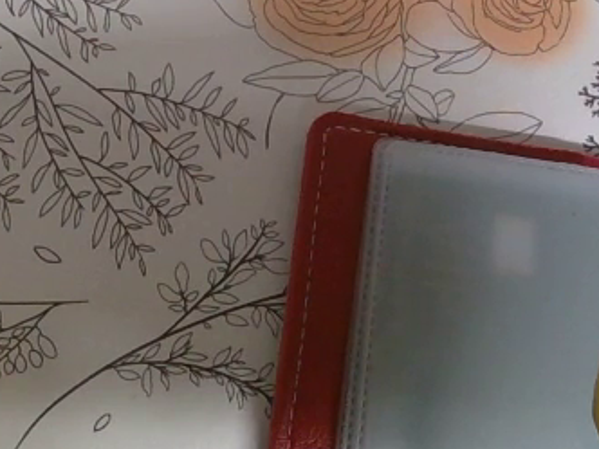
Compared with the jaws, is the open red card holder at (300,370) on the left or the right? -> right
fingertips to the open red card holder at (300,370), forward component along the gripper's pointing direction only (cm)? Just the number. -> 3.3
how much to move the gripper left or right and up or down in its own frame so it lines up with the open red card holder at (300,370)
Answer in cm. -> 1.0 to the right and 3.3 down
